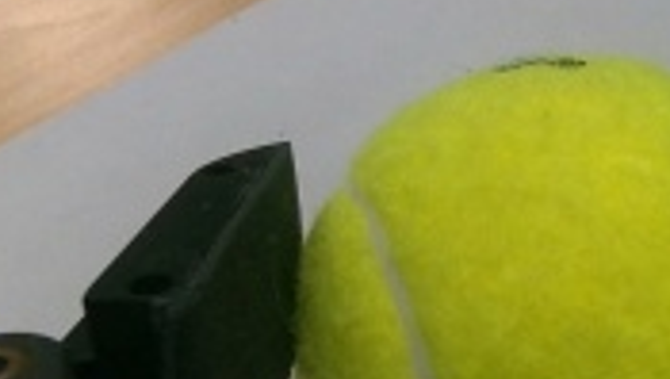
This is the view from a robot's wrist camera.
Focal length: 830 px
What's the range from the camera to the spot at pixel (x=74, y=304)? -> 255 mm
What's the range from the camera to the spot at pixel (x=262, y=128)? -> 286 mm
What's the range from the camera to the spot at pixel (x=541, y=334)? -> 64 mm
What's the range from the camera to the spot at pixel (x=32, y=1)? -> 368 mm
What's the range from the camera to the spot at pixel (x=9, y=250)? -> 269 mm
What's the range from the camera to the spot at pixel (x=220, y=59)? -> 307 mm
